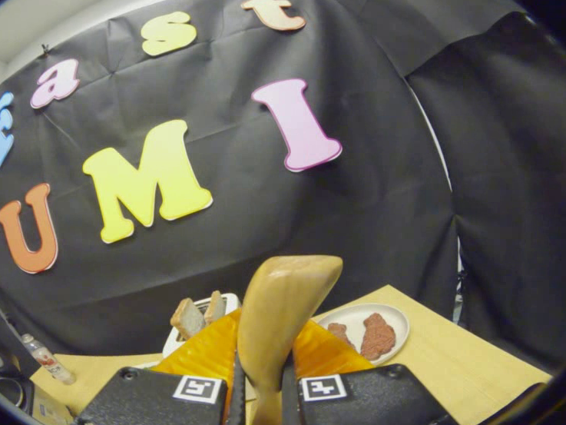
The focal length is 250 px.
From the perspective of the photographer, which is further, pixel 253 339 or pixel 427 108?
pixel 427 108

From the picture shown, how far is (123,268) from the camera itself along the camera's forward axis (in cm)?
56.8

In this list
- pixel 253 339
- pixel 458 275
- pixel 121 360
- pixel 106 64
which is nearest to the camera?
pixel 253 339

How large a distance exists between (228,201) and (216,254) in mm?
156

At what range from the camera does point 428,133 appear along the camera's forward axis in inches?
26.89

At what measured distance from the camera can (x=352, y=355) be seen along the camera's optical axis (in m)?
0.087

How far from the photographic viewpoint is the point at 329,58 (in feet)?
2.146

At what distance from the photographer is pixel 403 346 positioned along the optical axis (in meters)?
0.341

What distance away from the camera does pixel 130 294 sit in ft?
1.850

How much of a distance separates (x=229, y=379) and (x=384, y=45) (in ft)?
3.354

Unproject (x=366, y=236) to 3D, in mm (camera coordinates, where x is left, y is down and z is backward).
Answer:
(-237, 75, -667)

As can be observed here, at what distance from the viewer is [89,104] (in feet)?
1.802

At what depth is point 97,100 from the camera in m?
0.556

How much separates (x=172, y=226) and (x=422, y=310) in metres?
0.640

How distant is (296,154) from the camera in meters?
0.633

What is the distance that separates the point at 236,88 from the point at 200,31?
350 mm

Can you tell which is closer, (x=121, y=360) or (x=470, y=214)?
(x=121, y=360)

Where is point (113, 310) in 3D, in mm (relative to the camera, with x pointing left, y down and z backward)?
(493, 335, -549)

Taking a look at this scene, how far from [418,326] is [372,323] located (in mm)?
96

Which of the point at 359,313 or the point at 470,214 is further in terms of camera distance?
the point at 470,214

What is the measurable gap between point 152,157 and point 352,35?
2.782ft

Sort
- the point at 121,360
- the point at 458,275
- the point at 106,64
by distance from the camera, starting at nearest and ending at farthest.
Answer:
1. the point at 121,360
2. the point at 106,64
3. the point at 458,275

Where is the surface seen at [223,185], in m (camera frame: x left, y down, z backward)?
(0.152, -0.079, -0.623)
